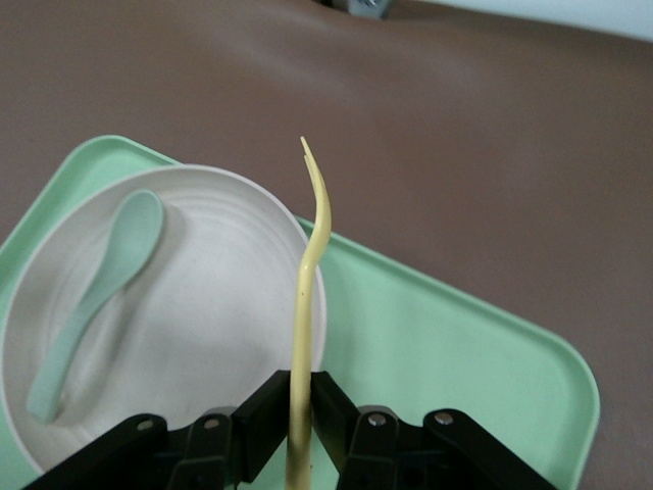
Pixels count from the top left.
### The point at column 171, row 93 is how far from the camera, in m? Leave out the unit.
0.310

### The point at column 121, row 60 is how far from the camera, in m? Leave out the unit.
0.327

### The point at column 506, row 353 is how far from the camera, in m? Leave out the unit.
0.223

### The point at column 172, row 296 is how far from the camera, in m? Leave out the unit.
0.253

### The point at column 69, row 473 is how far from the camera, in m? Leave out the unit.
0.086

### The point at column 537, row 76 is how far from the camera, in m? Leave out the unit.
0.278

